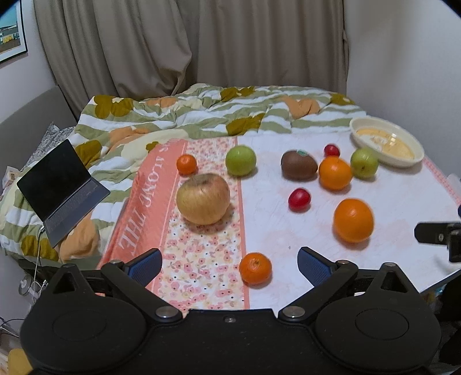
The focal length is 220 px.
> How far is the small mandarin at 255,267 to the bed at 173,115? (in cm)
I get 94.5cm.
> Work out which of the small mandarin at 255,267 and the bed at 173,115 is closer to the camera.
The small mandarin is closest.
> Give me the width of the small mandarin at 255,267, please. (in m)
I'd put it at 0.036m.
